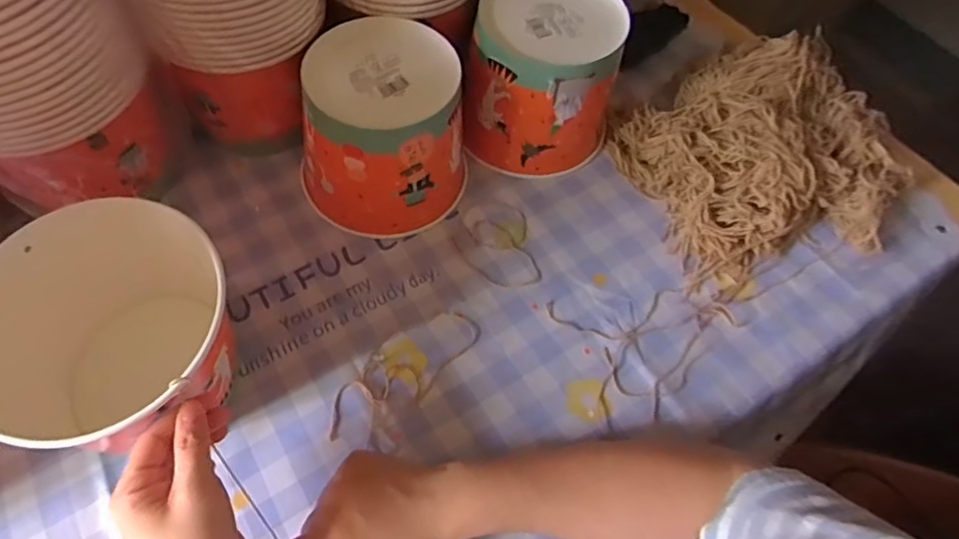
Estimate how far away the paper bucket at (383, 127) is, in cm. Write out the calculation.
Endpoints: (383, 16), (383, 239)
Real size ≈ 19.9 cm
Size in the image = 239 − 16 = 223 px
Focal length ≈ 570 px
Depth = focal length × real size ÷ size in the image = 570 × 19.9 ÷ 223 = 50.9 cm
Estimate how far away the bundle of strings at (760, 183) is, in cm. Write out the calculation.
Endpoints: (674, 249), (885, 119)
Real size ≈ 23.8 cm
Size in the image = √((885 − 674)² + (249 − 119)²) = 248 px
Depth = focal length × real size ÷ size in the image = 570 × 23.8 ÷ 248 = 54.7 cm
